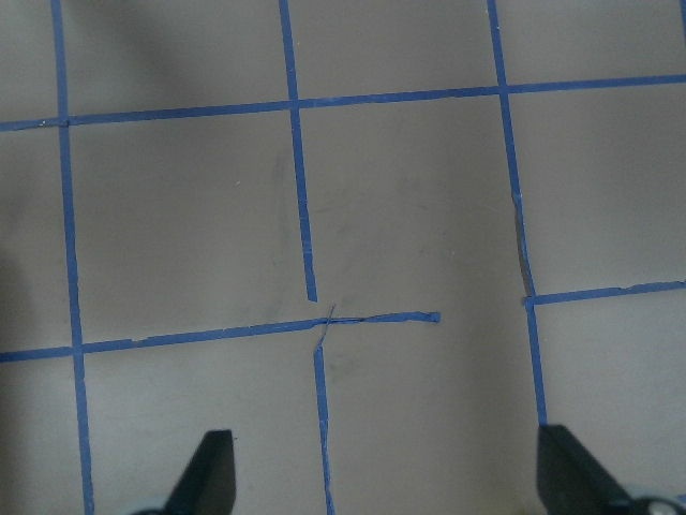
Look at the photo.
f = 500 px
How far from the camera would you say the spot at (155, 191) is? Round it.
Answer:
52 cm
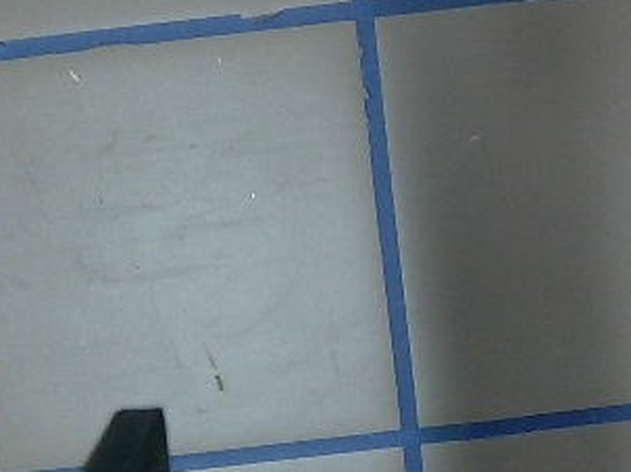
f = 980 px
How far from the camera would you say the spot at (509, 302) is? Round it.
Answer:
53 cm
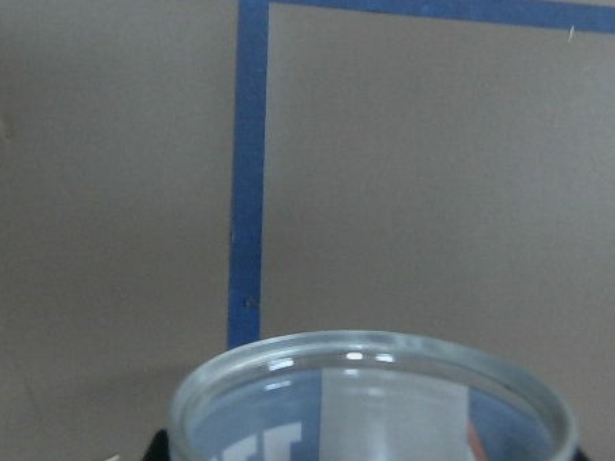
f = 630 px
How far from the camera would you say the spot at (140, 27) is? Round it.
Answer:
19 cm
